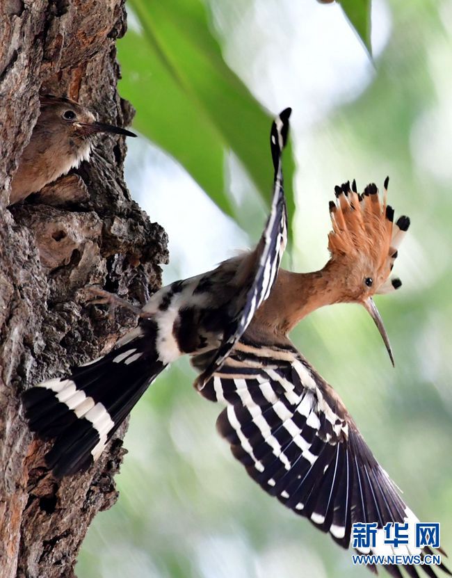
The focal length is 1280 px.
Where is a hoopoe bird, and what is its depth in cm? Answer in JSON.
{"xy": [56, 145], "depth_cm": 82.1}
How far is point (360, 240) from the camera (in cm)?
87.6
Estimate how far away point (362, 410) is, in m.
1.117
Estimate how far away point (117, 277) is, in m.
0.813
